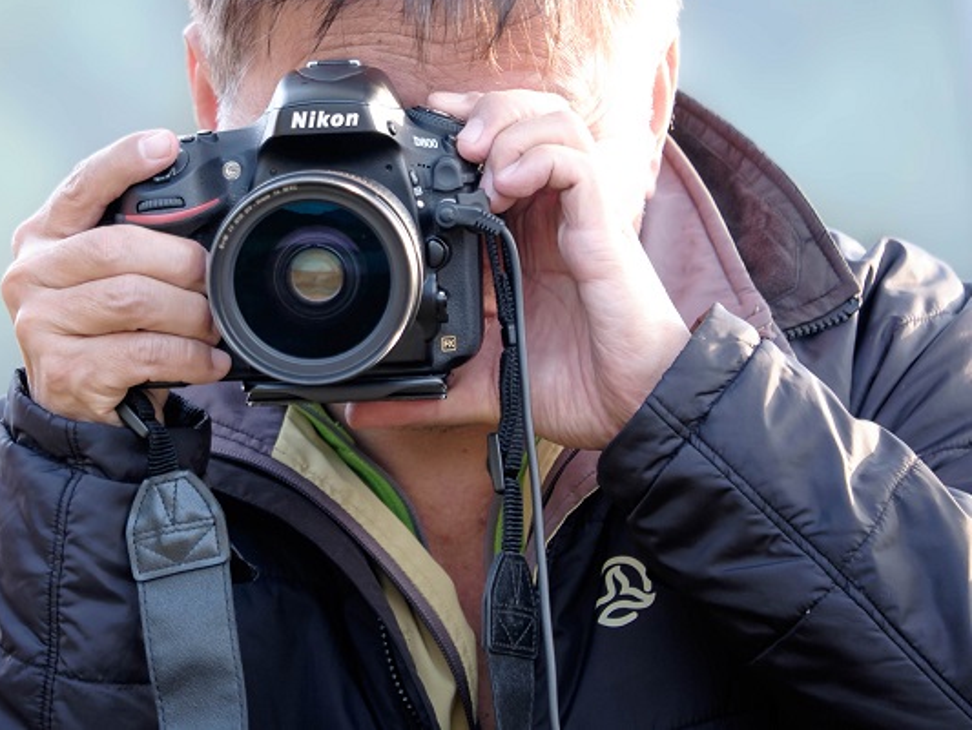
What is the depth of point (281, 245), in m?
3.078
